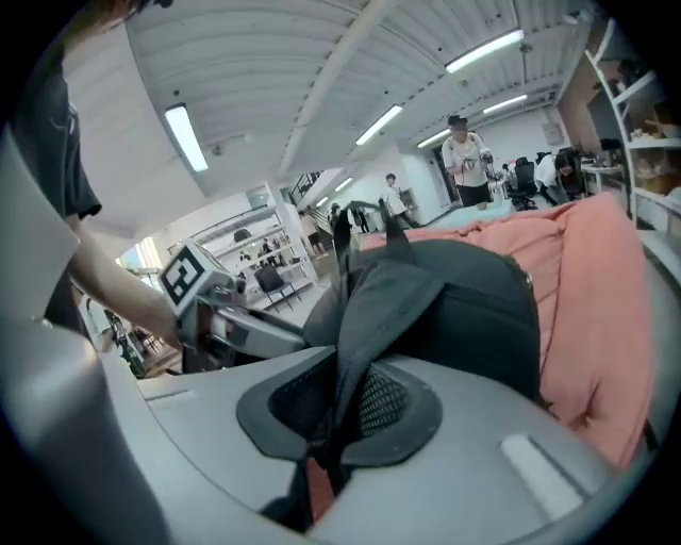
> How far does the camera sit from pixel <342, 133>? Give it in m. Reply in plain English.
The estimated depth of pixel <342, 133> from the camera is 3.008 m.
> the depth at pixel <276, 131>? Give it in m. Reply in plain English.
Along the camera's viewing axis, pixel <276, 131> is 2.154 m out.
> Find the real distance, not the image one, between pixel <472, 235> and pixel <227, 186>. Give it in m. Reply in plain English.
The distance from pixel <472, 235> to pixel <227, 186> is 4.341 m.
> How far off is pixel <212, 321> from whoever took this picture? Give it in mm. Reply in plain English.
From where the picture was taken, pixel <212, 321> is about 147 mm away.
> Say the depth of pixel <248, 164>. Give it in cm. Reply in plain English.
The estimated depth of pixel <248, 164> from the camera is 270.8 cm.
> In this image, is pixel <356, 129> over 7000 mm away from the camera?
No.
